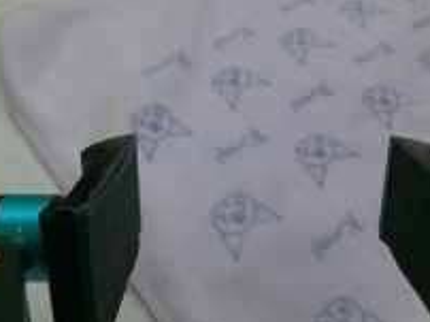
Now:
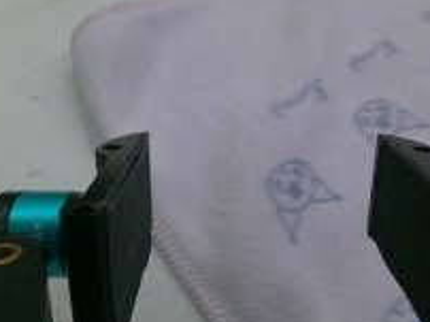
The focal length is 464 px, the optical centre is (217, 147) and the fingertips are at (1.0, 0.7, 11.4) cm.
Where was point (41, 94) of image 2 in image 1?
out of view
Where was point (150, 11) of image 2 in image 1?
[57, 10]
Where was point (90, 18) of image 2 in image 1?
[7, 13]
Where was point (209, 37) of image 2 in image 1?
[105, 28]
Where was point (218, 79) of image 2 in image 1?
[108, 57]
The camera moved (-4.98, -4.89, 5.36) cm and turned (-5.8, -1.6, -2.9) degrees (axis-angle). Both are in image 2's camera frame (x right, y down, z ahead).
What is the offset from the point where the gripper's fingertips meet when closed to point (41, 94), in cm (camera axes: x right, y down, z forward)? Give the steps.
Same point in image 1: out of view, so can't triangulate
Estimated depth ≈ 18.7 cm
Right of the camera = (x − centre x) × depth / focal length = (41 − 217) × 18.7 / 464 = -7.1 cm
Down from the camera = (y − centre y) × depth / focal length = (94 − 147) × 18.7 / 464 = -2.1 cm
From the fingertips = (right, down, depth) − fingertips = (-7.1, -2.1, 18.7) − (1.0, 0.7, 11.4) = (-8.1, -2.8, 7.3) cm
Between the fingers? no
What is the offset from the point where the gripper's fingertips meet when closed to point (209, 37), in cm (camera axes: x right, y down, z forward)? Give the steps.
Same point in image 1: (105, 28)
Lens distortion: small
Corrected for the turn = (105, 28) rotated by (5.8, 1.6, 2.9) degrees = (123, -28)
Shift in x = 123 − 209 = -86 px
Pixels from centre = 123 − 217 = -94 px
Depth = (focal length × move right − pixels from centre × move ahead) / shift = (464 × (-4.98) − (-94) × 5.36) / (-86) = (-2310.72 − (-503.84)) / (-86) = -1806.88 / (-86) = 21.0 cm
Right of the camera = (x − centre x) × depth / focal length = (209 − 217) × 21.0 / 464 = -0.4 cm
Down from the camera = (y − centre y) × depth / focal length = (37 − 147) × 21.0 / 464 = -5.0 cm
From the fingertips = (right, down, depth) − fingertips = (-0.4, -5.0, 21.0) − (1.0, 0.7, 11.4) = (-1.4, -5.7, 9.6) cm
Between the fingers? no
